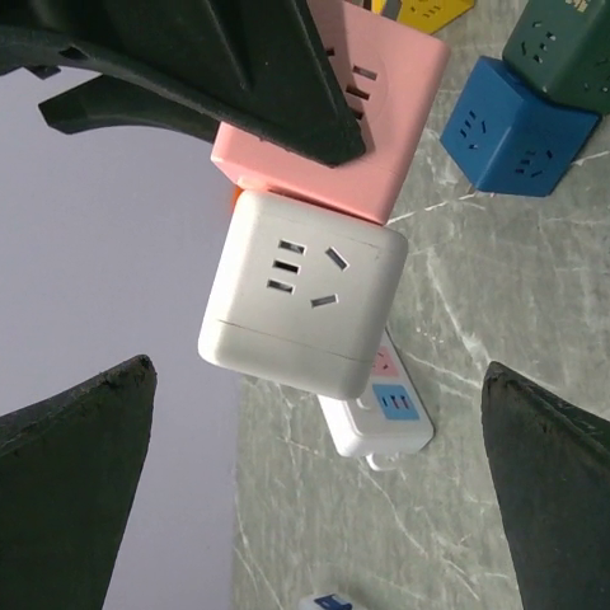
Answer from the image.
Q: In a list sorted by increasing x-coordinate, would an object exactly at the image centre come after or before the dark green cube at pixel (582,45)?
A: Before
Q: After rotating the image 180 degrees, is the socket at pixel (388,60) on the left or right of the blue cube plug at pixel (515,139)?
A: Right
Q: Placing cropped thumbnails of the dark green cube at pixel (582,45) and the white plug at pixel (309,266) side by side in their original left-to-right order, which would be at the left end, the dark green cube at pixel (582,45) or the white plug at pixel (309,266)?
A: The white plug
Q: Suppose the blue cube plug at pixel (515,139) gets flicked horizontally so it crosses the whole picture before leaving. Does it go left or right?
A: Left
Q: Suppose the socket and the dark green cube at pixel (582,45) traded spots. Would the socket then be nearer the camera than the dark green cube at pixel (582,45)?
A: No
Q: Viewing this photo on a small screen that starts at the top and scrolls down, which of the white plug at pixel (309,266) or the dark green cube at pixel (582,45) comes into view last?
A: The white plug
